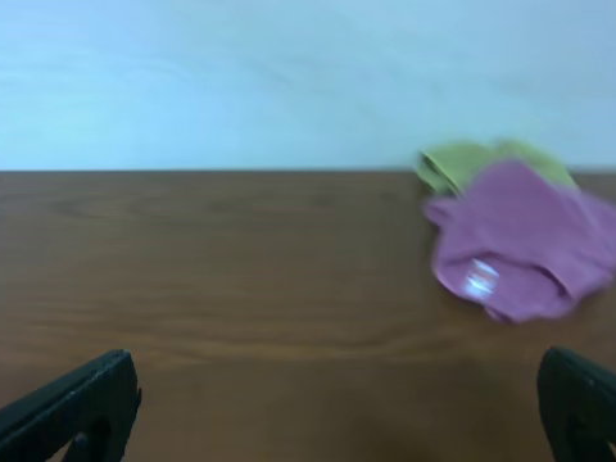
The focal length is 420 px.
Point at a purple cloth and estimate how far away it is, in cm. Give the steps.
Location: (538, 243)
Edge pixels: (487, 169), (578, 301)
Apparent size = √((578 - 487)² + (301 - 169)²) = 160 px
True size ≈ 15.5 cm
Distance = focal length × true size / apparent size = 420 × 15.5 / 160 = 40.7 cm
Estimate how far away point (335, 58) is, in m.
0.553
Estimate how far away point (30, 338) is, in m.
0.352
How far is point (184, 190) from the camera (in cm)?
56.5
